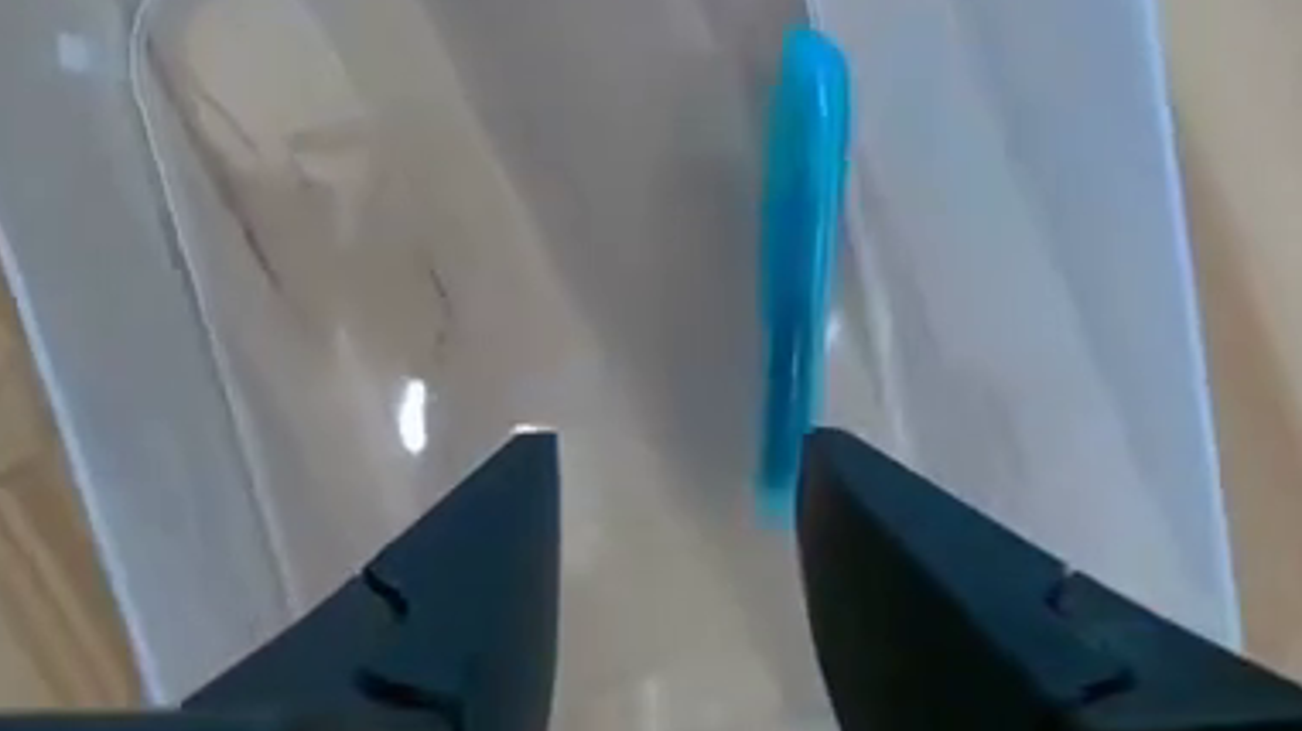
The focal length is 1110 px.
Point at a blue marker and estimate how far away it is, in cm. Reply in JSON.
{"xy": [797, 268], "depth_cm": 19.3}
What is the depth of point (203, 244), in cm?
19.1
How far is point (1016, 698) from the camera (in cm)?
6.2
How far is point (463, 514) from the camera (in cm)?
8.5
